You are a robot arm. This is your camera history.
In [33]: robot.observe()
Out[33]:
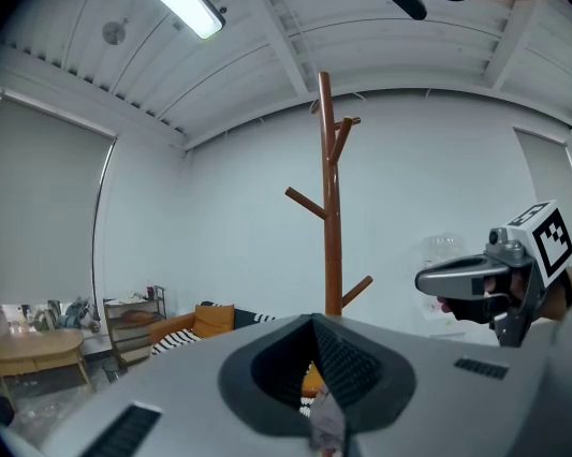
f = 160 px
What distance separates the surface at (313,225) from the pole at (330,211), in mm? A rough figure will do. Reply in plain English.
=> Close to 1032 mm.
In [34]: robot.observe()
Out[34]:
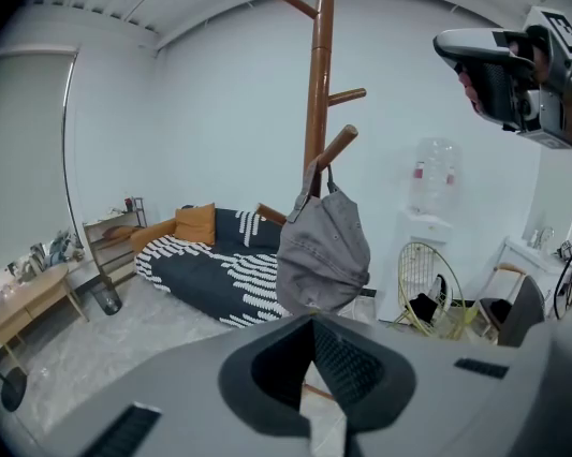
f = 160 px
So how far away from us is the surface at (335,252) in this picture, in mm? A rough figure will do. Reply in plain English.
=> Approximately 176 mm.
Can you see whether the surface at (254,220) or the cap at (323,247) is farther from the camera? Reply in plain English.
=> The surface at (254,220) sits farther back.
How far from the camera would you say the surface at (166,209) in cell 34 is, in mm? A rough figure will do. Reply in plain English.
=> The surface at (166,209) in cell 34 sits about 1871 mm away.
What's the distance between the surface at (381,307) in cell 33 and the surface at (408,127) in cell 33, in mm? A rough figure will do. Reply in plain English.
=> About 1548 mm.
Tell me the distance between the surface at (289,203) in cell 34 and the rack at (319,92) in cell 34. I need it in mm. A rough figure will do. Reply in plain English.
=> Around 1090 mm, point to point.
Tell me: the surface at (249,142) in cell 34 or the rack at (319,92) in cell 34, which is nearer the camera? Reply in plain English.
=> It looks like the rack at (319,92) in cell 34 is nearer.
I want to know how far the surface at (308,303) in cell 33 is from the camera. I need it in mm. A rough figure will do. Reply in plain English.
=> Approximately 1229 mm.
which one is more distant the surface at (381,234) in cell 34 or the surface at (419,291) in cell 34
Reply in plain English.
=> Farther: the surface at (381,234) in cell 34
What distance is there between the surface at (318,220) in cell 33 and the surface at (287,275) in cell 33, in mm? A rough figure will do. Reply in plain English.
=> Roughly 540 mm.
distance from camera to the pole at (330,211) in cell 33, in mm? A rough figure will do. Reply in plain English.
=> I'd say 297 mm.
